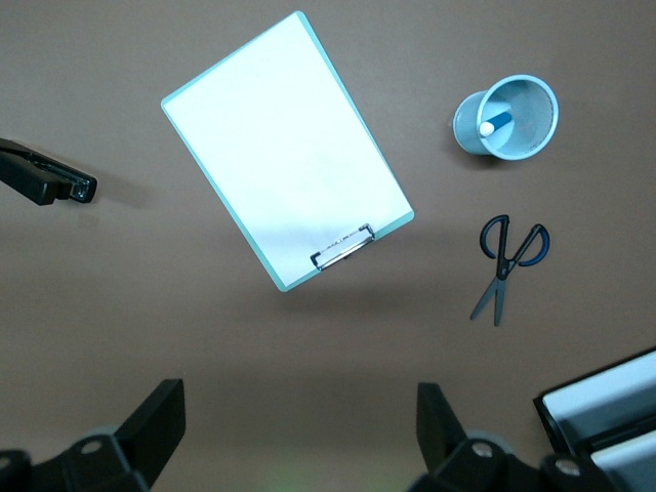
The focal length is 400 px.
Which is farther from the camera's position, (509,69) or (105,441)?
(509,69)

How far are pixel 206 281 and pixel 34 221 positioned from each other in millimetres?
260

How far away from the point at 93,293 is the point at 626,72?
797 millimetres

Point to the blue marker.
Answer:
[495, 125]

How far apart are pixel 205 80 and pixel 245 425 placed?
1.691 feet

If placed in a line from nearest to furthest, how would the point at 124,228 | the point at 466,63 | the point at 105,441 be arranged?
the point at 105,441 → the point at 466,63 → the point at 124,228

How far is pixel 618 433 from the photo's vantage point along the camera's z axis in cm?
56.3

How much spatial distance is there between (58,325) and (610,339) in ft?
2.723

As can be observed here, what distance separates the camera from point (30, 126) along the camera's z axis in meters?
0.537

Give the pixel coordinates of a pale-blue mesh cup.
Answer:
(511, 144)

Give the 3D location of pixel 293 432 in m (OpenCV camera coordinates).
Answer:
(-0.058, 0.293, 0.627)

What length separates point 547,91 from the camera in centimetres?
42.3

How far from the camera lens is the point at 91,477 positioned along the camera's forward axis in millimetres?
94

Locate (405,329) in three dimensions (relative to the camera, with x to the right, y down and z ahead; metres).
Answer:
(0.111, 0.121, 0.588)

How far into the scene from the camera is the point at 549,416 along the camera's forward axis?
1.921ft

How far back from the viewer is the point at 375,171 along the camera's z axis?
1.772 feet

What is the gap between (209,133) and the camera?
53.4 cm

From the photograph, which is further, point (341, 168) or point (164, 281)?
point (164, 281)

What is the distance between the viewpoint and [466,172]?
21.27 inches
